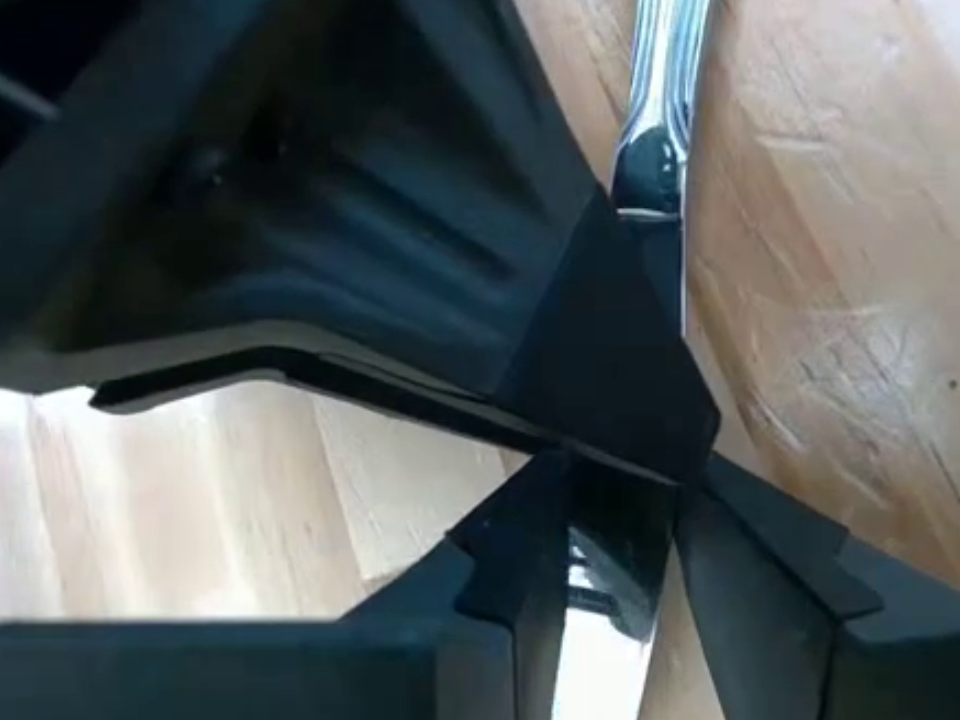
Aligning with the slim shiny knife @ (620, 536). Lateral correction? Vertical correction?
Left 0.002 meters and down 0.003 meters

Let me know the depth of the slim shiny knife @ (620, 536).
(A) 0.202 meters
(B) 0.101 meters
B

